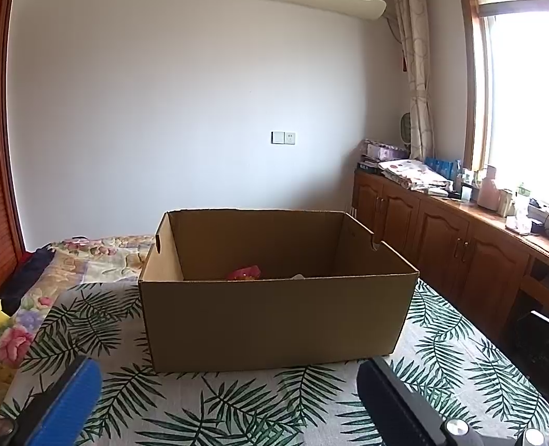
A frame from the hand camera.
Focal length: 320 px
For the surface at (247, 181) and the surface at (270, 365), whose distance to the camera is larger?
the surface at (247, 181)

how far apart the surface at (389, 267) and the surface at (345, 368)
about 14 centimeters

Depth reading at the surface at (345, 368)?
about 35 centimeters

